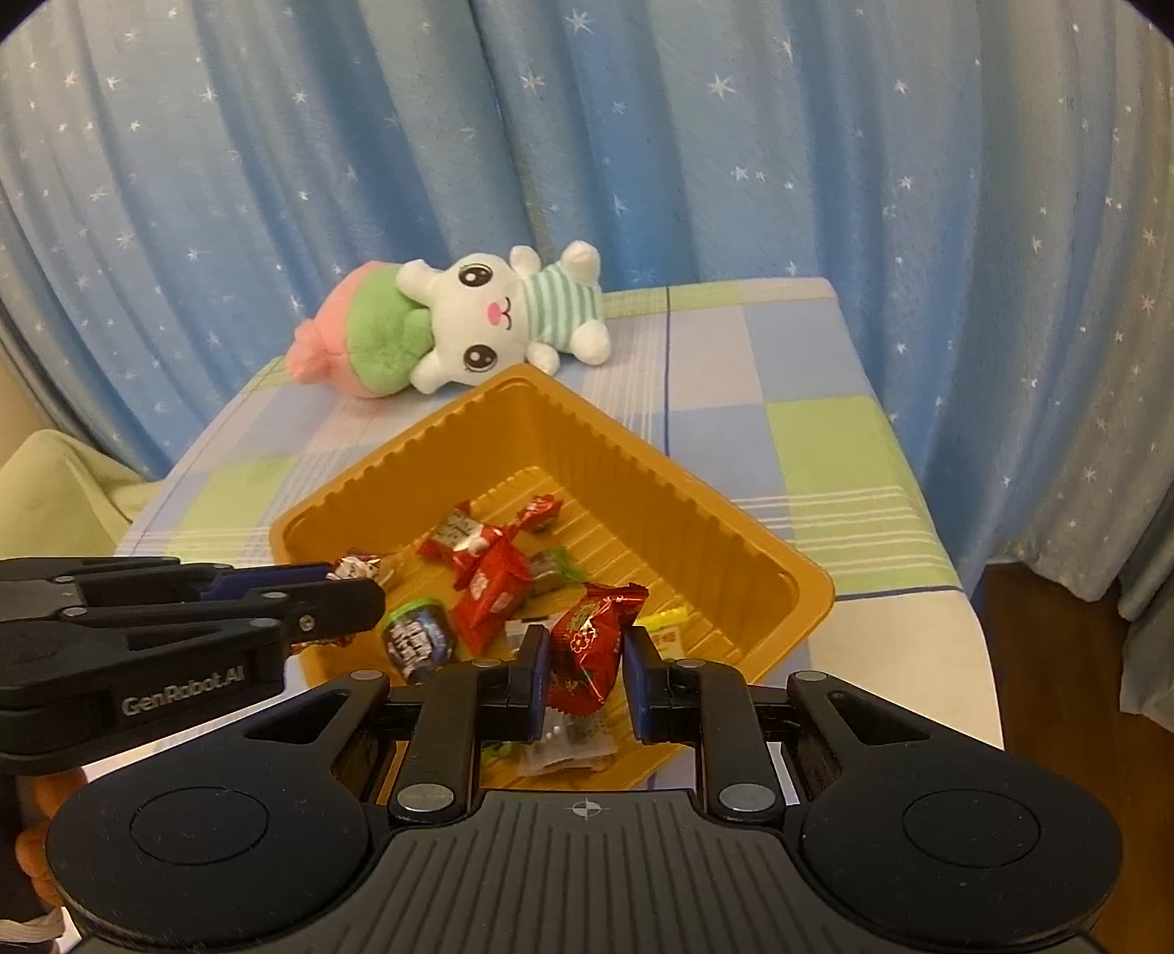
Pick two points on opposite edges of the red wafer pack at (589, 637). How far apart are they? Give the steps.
Physical span: about 3.5 cm
Edge pixels: (562, 711), (609, 587)
Span in the image = sqrt((609 - 562)^2 + (711 - 587)^2) = 133 px
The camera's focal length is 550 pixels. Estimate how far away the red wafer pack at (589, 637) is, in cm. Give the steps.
Distance from the camera = focal length * physical span / span in the image = 550 * 3.5 / 133 = 14.5 cm
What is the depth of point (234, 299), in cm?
73.2
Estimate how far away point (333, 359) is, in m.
0.463
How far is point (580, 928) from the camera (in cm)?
3.9
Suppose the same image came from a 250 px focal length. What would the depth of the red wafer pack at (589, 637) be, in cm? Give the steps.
Distance from the camera = focal length * physical span / span in the image = 250 * 3.5 / 133 = 6.6 cm
